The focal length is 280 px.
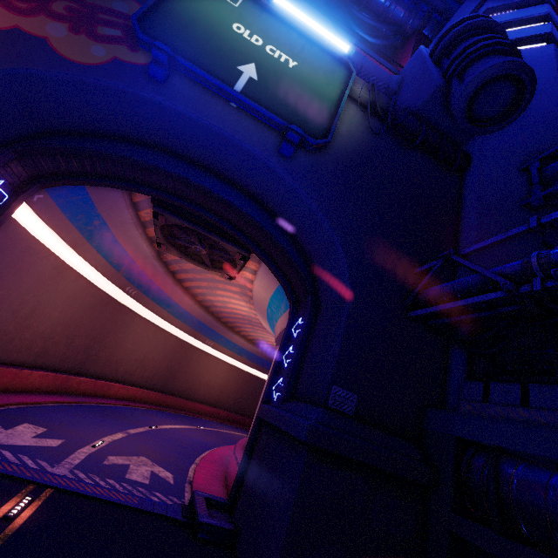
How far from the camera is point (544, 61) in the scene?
51.9ft

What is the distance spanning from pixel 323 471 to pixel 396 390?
12.1 feet

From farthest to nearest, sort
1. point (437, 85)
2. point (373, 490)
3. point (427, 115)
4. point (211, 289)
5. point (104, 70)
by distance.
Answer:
point (211, 289) > point (427, 115) > point (437, 85) > point (104, 70) > point (373, 490)

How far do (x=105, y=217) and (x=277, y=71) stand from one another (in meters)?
12.1

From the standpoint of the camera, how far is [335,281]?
10.9m

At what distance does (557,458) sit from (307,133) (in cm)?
1152

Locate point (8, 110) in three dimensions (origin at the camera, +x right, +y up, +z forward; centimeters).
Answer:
(-867, 540, 894)

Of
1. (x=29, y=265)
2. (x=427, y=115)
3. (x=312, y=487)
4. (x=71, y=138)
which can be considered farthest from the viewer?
(x=29, y=265)

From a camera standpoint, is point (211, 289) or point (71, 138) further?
point (211, 289)

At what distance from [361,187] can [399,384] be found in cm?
771

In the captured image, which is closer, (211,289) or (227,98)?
(227,98)

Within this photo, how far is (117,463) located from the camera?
39.0 feet

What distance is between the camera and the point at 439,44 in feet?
48.9

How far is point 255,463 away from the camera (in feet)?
32.7

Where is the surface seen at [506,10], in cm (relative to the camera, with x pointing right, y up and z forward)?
(1634, 1936, 2008)

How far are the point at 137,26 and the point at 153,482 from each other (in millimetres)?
16623

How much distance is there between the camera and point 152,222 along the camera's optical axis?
17719mm

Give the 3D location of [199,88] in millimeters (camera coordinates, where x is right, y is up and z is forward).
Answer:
(-2909, 6945, 10172)

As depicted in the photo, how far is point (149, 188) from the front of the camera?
13.3 meters

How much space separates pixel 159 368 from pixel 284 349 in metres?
23.9

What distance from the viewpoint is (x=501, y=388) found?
7785 mm

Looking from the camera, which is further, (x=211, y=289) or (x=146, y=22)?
(x=211, y=289)

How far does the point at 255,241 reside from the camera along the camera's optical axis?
14.3 meters
